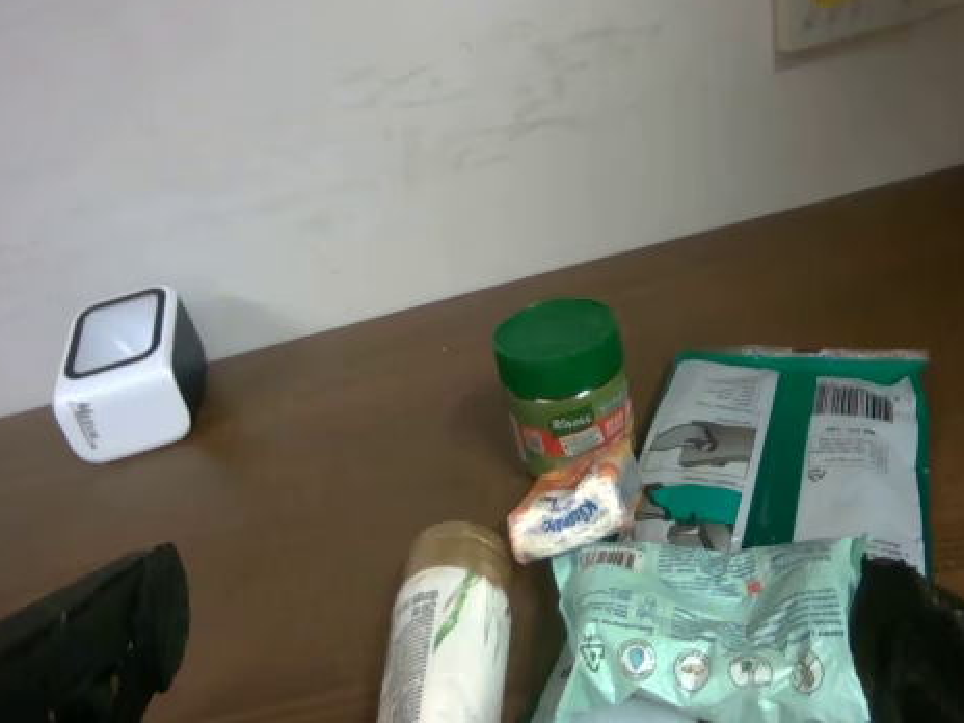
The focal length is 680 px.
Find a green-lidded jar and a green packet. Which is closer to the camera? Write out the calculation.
Green-lidded jar: at (557, 341), depth ≈ 34.0 cm
Green packet: at (709, 630), depth ≈ 23.0 cm
Depths: 23.0 < 34.0
Closer: green packet
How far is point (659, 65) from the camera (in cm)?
55.5
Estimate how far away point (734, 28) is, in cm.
54.8
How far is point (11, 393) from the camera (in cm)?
62.5
